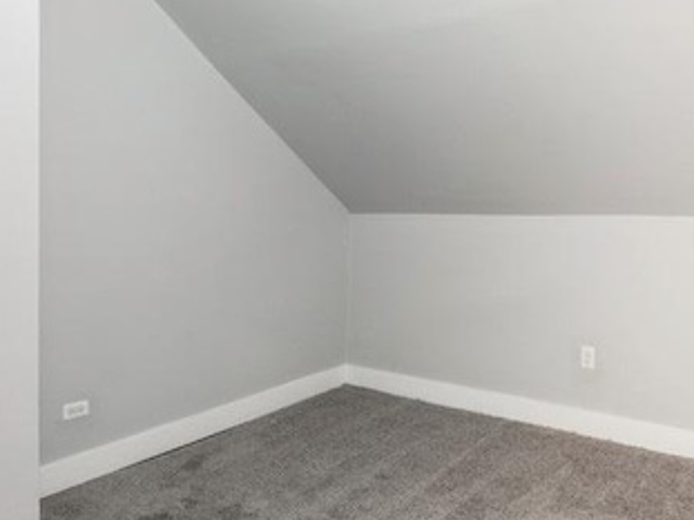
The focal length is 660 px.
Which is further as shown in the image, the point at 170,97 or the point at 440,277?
the point at 440,277

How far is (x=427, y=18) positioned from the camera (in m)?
2.65

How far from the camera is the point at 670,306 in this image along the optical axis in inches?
126

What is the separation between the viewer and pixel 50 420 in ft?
10.3

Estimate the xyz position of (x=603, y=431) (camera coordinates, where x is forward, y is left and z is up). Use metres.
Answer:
(3.44, -1.37, -0.91)

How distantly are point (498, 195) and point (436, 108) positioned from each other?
0.72 metres

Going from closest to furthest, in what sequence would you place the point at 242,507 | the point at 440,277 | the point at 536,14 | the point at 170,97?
the point at 536,14 < the point at 242,507 < the point at 170,97 < the point at 440,277

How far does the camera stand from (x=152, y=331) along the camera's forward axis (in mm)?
3485

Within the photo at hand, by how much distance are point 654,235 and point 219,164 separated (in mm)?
2355

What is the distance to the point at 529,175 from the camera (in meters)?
3.32

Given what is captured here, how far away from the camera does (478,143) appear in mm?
3261

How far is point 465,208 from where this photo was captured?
390 centimetres

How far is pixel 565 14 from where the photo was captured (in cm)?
234

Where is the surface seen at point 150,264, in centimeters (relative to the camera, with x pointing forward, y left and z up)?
(345, 96, -1)

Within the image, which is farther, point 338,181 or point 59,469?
point 338,181

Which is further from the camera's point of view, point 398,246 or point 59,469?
point 398,246

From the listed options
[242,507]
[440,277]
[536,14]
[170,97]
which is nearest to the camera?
[536,14]

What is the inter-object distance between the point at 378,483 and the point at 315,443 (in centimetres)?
59

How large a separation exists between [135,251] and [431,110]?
5.28 feet

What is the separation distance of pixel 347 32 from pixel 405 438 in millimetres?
2091

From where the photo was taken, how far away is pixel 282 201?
13.3 ft

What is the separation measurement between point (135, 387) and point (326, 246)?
1501 mm

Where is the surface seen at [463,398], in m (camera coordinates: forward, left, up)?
(4.01, -0.72, -0.83)
